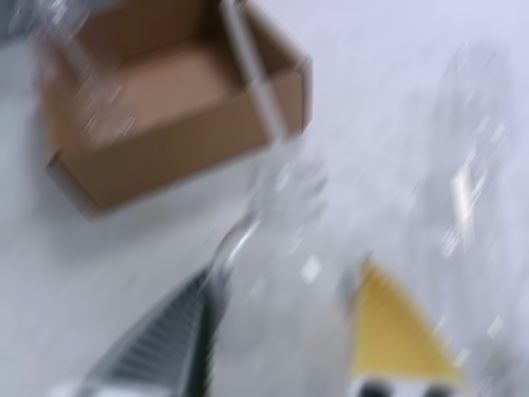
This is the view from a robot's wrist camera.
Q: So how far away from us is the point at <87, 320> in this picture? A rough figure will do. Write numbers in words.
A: twenty centimetres
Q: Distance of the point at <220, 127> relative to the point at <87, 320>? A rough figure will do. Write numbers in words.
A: fourteen centimetres
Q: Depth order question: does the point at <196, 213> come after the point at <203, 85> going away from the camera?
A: no
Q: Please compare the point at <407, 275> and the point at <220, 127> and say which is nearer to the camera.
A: the point at <407, 275>
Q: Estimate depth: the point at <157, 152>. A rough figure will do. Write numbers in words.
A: twenty-three centimetres
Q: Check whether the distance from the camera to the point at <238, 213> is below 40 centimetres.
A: yes
